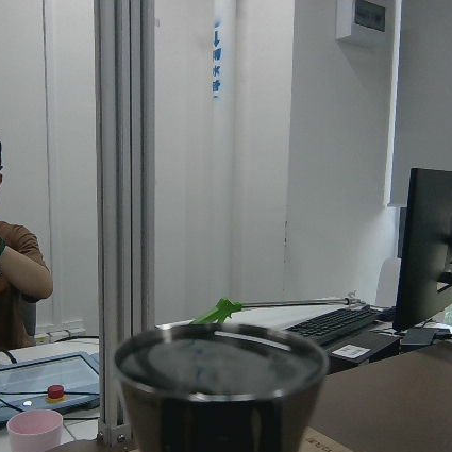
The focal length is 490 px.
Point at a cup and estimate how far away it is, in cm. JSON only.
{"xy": [34, 430], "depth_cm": 70.2}
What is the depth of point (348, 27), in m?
2.466
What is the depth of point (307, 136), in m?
2.446
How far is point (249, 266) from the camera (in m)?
2.653
